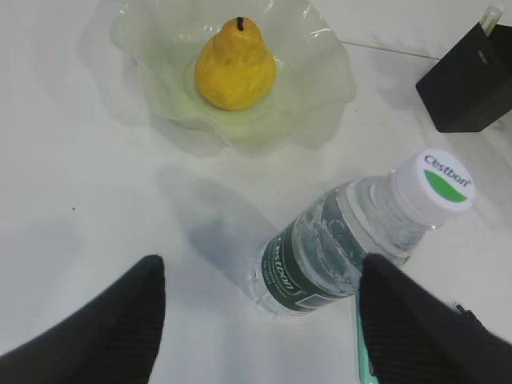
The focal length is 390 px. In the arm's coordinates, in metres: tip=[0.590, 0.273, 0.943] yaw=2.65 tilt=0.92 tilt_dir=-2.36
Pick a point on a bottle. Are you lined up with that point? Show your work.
Bottle: pixel (344, 248)
Going straight down, the gripper lands at: (162, 343)
Offset right in the picture: about 0.068 m
Offset up in the picture: about 0.038 m
Picture right, in the arm's axes = (cos(yaw), sin(yaw)) = (cos(2.65), sin(2.65)) = (-0.882, 0.472)
Picture up, in the arm's axes = (-sin(yaw), cos(yaw)) = (-0.472, -0.882)
Move = offset right * picture right + offset up * picture up = 0.068 * (-0.882, 0.472) + 0.038 * (-0.472, -0.882) = (-0.078, -0.001) m
New position = tip + move = (0.590, 0.273) + (-0.078, -0.001) = (0.512, 0.272) m
Length of the move = sqrt((-0.078)^2 + (-0.001)^2) = 0.078 m
Lined up (within 0.02 m)? 0.078 >= 0.02, so no
